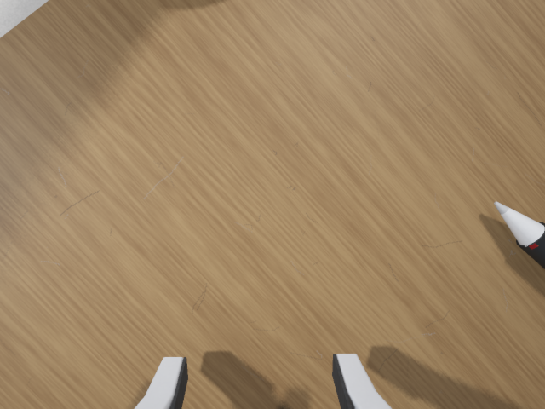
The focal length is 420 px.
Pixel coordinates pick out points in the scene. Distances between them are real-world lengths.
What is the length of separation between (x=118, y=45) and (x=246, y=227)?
9.3 cm

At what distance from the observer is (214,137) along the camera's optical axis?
0.177 meters

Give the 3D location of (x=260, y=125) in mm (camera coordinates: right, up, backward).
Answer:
(-5, 34, -181)

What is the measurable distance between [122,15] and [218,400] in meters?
0.164

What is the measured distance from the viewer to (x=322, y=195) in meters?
0.184

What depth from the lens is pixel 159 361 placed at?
169 mm

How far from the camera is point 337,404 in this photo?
18.1 cm

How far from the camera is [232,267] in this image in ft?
0.577

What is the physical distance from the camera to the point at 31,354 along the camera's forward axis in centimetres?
16.1

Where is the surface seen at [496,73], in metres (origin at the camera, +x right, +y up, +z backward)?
(0.104, 0.061, -0.202)

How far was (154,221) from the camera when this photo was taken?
17.1cm

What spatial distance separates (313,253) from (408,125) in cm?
7.2

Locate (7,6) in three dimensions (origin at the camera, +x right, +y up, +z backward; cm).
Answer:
(-10.8, 8.1, -16.7)

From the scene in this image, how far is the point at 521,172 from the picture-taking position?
0.660 ft

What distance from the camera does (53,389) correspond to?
16.2 cm

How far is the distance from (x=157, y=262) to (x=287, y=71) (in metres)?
0.099
